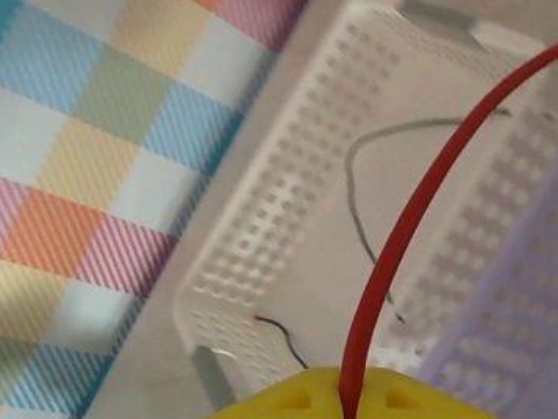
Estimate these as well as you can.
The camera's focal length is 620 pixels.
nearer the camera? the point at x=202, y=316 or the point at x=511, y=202 The point at x=511, y=202 is closer.
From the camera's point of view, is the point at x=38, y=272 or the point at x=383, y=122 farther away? the point at x=38, y=272
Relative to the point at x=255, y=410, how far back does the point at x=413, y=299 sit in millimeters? by 241 millimeters
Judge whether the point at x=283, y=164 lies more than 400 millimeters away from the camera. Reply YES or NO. YES
